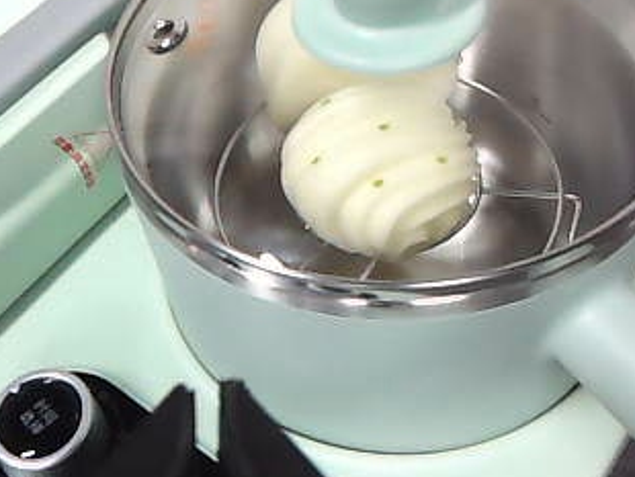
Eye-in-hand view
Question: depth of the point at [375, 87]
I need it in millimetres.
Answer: Maybe 273 mm.

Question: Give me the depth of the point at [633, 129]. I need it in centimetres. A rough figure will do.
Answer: Around 26 cm.

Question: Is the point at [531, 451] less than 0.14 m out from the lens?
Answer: nope

